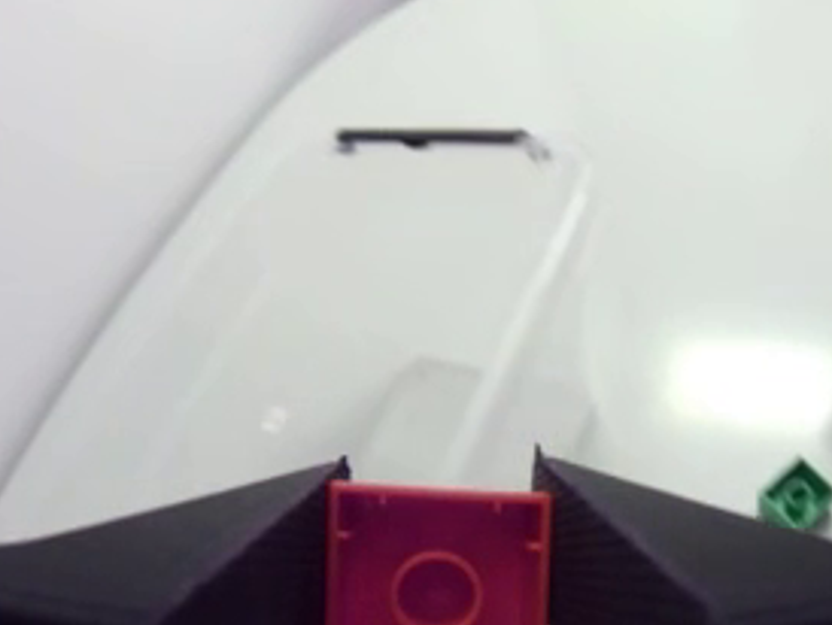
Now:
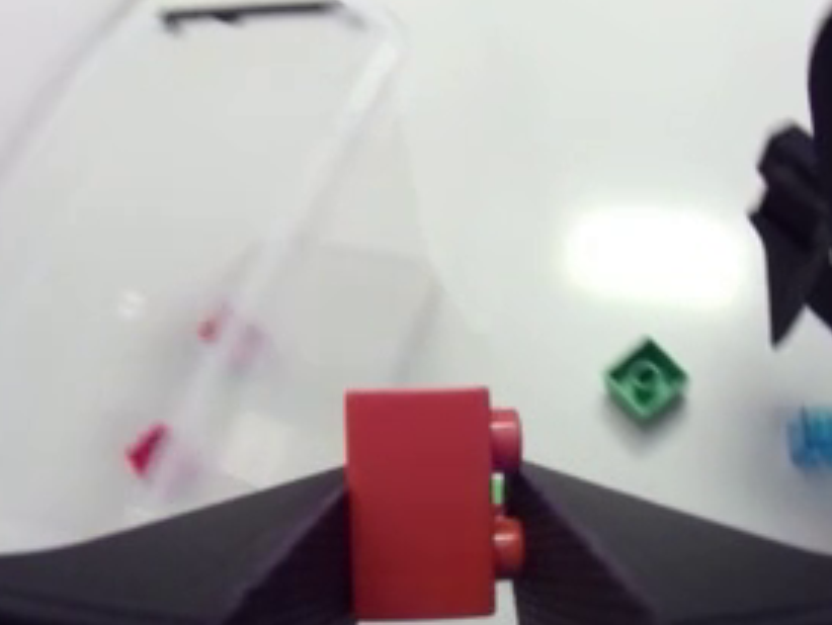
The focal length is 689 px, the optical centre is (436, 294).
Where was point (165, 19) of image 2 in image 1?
[341, 140]
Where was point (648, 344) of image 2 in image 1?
[800, 464]
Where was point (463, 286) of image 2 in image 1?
[618, 413]
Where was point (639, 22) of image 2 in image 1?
[766, 154]
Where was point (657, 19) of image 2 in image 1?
[783, 150]
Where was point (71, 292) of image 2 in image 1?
[235, 405]
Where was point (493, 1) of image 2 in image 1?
[626, 134]
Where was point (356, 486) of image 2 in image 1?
on the gripper
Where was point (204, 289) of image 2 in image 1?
[358, 410]
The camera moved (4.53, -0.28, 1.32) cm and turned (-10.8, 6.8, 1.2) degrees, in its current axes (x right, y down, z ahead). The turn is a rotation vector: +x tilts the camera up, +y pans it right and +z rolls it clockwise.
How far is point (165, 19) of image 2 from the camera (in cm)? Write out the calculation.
Same point in image 1: (341, 140)
Lens distortion: too large to triangulate
Depth by eye ≈ 30.8 cm
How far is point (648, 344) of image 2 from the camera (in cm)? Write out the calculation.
Same point in image 1: (800, 464)
Lens distortion: too large to triangulate
Depth by eye ≈ 33.3 cm
